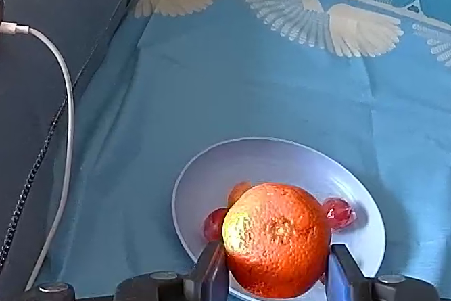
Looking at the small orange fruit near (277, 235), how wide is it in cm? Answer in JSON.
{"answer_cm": 3.1}

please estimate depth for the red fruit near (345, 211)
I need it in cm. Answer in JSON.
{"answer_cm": 46.6}

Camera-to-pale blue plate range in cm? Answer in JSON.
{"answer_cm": 50.8}

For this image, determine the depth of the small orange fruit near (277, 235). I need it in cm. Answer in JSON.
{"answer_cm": 13.9}

